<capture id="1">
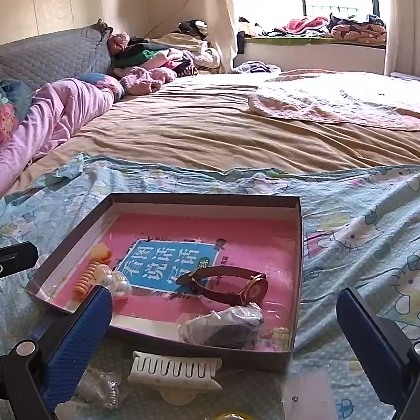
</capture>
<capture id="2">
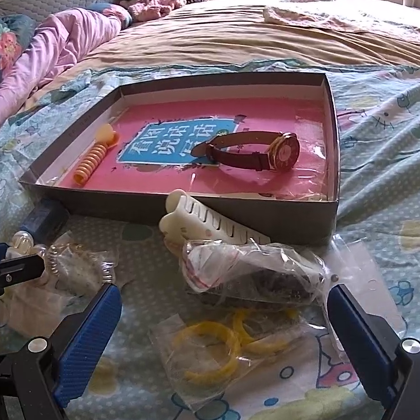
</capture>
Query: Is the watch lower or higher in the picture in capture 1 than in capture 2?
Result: lower
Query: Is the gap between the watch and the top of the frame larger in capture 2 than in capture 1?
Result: no
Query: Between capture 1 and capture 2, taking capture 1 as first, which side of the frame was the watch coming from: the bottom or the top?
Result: the bottom
